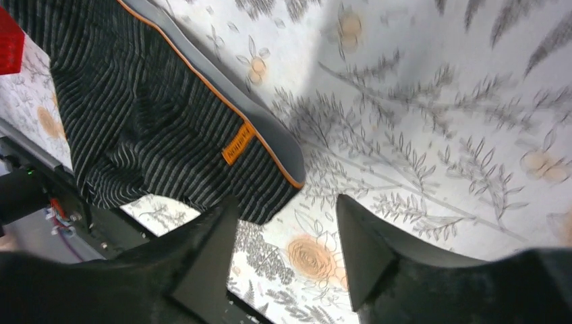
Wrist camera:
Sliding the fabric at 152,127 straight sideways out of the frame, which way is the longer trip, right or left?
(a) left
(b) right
b
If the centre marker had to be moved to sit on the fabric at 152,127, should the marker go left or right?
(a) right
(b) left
b
